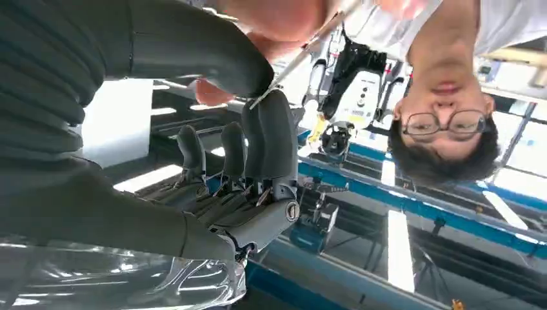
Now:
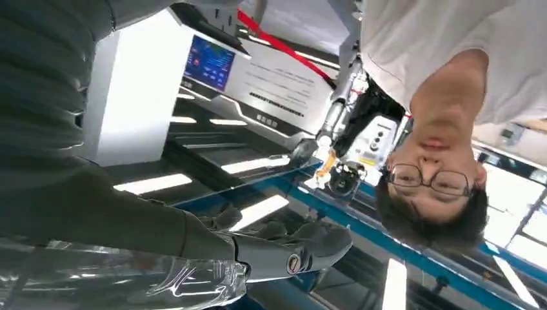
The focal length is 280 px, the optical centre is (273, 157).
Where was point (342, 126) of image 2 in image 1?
[327, 88]
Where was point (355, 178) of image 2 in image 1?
[346, 138]
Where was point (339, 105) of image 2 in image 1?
[320, 67]
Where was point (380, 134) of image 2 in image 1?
[365, 89]
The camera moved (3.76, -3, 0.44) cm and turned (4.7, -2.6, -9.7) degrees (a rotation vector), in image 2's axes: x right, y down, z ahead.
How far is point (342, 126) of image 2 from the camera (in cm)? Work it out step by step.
Match in image 1: (327, 88)
Lens distortion: small
With the camera's turn undone = (327, 88) rotated by (-4.7, 2.6, 9.7) degrees = (348, 122)
Shift in x = 348 - 342 = 6 px, too small to triangulate
Estimated depth ~ 194.4 cm
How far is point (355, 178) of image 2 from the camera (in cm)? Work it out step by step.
Match in image 1: (346, 138)
Lens distortion: small
With the camera's turn undone = (346, 138) rotated by (-4.7, 2.6, 9.7) degrees = (360, 175)
Shift in x = 360 - 355 = 5 px, too small to triangulate
Estimated depth ~ 205.0 cm
